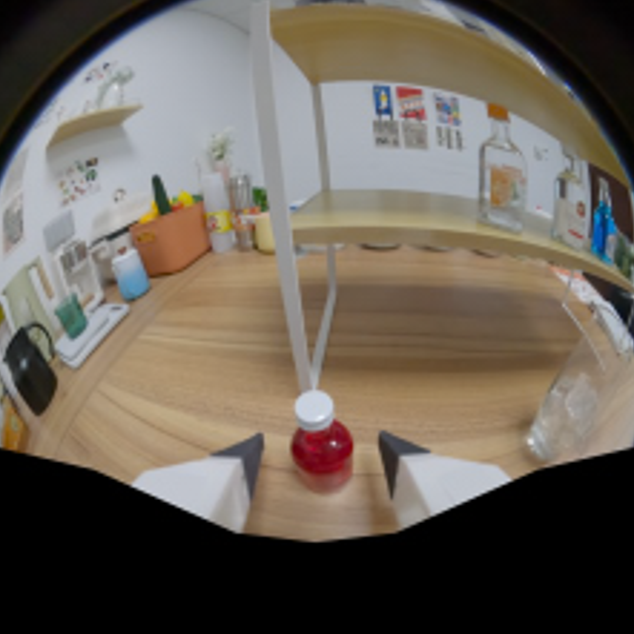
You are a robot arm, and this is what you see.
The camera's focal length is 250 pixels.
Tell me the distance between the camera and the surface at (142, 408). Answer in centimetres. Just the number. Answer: 21.8
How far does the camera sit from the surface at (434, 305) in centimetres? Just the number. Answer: 34.1
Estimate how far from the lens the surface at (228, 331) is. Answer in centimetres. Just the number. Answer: 33.1
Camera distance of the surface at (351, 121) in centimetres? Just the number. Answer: 140.0
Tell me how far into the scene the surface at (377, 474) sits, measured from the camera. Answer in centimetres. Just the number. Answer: 16.0
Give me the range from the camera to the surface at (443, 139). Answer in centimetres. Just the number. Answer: 132.6
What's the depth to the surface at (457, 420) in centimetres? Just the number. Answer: 18.7
